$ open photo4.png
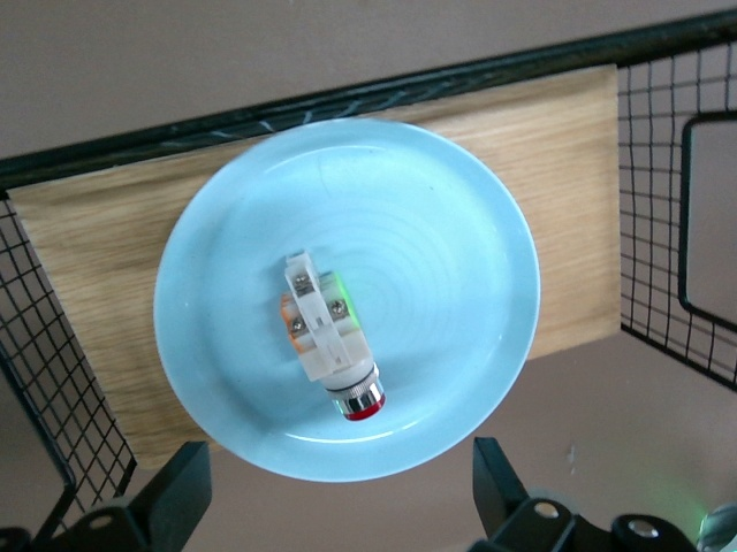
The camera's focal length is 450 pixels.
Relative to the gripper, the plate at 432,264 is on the right.
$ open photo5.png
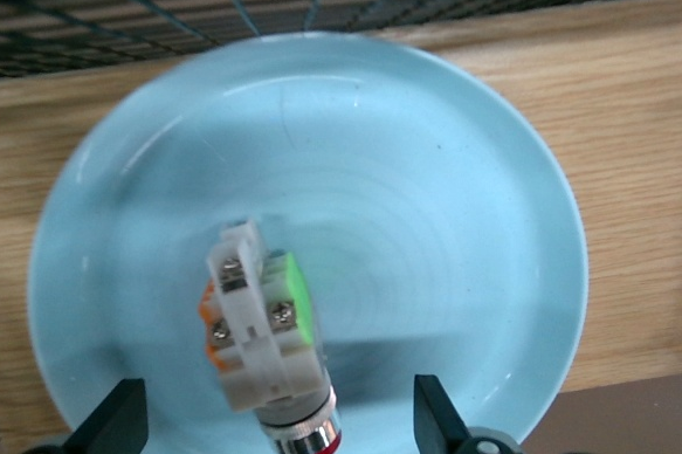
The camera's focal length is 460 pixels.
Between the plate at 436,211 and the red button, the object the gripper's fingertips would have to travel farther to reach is the plate.
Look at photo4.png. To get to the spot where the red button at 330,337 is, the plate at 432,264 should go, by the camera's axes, 49 millimeters left, 33 millimeters down and 41 millimeters back.
